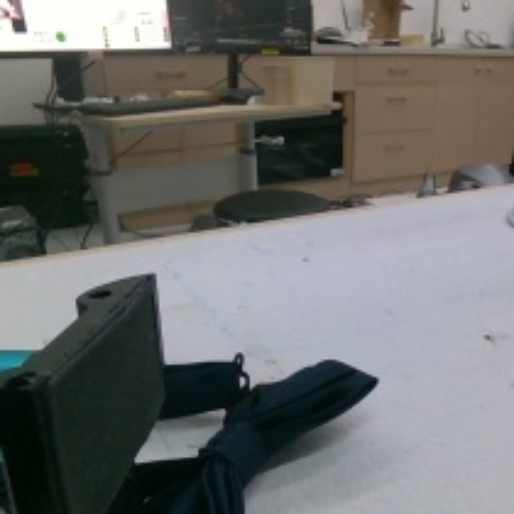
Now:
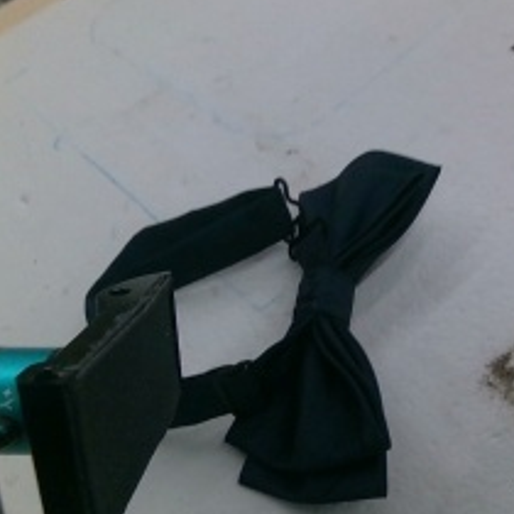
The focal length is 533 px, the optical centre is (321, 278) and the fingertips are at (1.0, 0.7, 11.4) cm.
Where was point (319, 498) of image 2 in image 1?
out of view
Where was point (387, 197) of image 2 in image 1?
[317, 381]
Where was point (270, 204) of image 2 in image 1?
[224, 373]
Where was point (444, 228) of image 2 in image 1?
[374, 444]
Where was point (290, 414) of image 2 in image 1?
out of view
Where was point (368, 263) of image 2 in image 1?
[286, 438]
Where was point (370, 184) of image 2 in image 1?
[311, 376]
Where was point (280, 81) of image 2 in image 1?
[287, 318]
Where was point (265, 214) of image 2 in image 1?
[217, 380]
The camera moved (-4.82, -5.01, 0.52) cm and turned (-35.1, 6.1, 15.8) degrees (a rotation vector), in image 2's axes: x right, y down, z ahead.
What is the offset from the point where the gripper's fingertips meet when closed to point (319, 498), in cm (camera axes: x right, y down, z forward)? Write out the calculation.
In image 1: out of view, so can't triangulate
Depth by eye ≈ 14.4 cm
Right of the camera = (x - centre x) * depth / focal length = (319 - 321) * 14.4 / 533 = -0.1 cm
Down from the camera = (y - centre y) * depth / focal length = (498 - 278) * 14.4 / 533 = 5.9 cm
From the fingertips = (right, down, depth) - fingertips = (-0.1, 5.9, 14.4) - (1.0, 0.7, 11.4) = (-1.1, 5.2, 3.0) cm
If I closed now, would that point be between the fingertips? no
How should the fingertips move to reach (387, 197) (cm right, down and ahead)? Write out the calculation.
In image 1: (317, 381)
Lens distortion: small
Corrected for the turn = (317, 381) rotated by (35.1, -6.1, -15.8) degrees = (238, 48)
Shift in x = 238 - 387 = -149 px
Pixels from centre = 238 - 321 = -83 px
Depth = (focal length * move right - pixels from centre * move ahead) / shift = (533 * (-4.82) - (-83) * 0.52) / (-149) = (-2569.06 - (-43.16)) / (-149) = -2525.9 / (-149) = 17.0 cm
Right of the camera = (x - centre x) * depth / focal length = (387 - 321) * 17.0 / 533 = 2.1 cm
Down from the camera = (y - centre y) * depth / focal length = (197 - 278) * 17.0 / 533 = -2.6 cm
From the fingertips = (right, down, depth) - fingertips = (2.1, -2.6, 17.0) - (1.0, 0.7, 11.4) = (1.1, -3.3, 5.6) cm
If I closed now, would that point be between the fingertips? no
